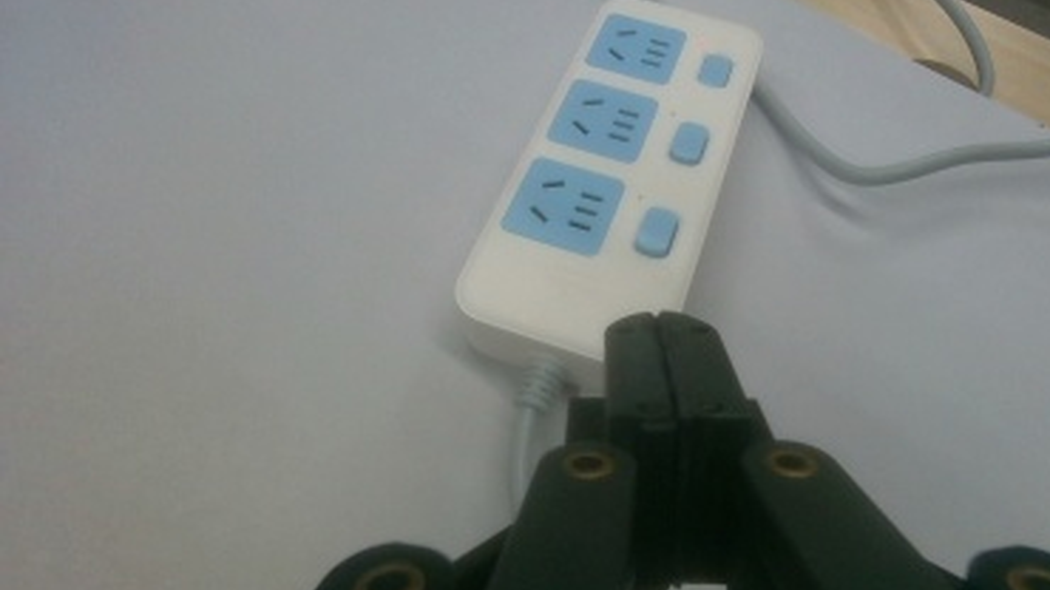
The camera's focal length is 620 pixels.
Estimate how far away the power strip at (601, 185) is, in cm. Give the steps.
Real span ≈ 6.9 cm
Edge pixels: (523, 156), (706, 225)
Span in pixels = √((706 - 523)² + (225 - 156)²) = 196 px
Depth = focal length · real span / span in pixels = 620 · 6.9 / 196 = 21.8 cm
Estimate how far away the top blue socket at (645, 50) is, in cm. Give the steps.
Real span ≈ 3.4 cm
Edge pixels: (596, 37), (676, 59)
Span in pixels = √((676 - 596)² + (59 - 37)²) = 83 px
Depth = focal length · real span / span in pixels = 620 · 3.4 / 83 = 25.4 cm
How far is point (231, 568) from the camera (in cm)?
18.1
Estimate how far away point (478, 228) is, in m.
0.240
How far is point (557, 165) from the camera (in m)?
0.218
